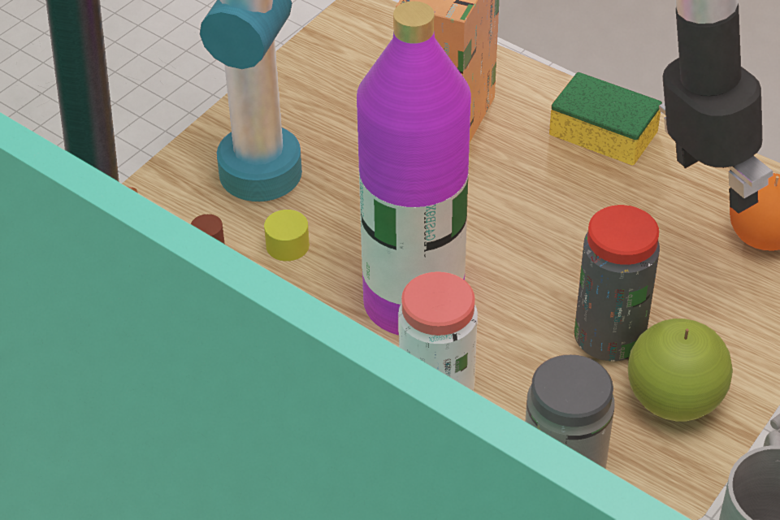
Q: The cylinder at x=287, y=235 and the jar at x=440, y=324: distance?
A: around 0.24 metres
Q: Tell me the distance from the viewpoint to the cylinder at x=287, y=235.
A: around 1.44 metres
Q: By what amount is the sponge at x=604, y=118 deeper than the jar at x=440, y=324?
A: around 0.27 metres
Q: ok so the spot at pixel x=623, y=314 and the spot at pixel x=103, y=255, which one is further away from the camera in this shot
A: the spot at pixel x=623, y=314
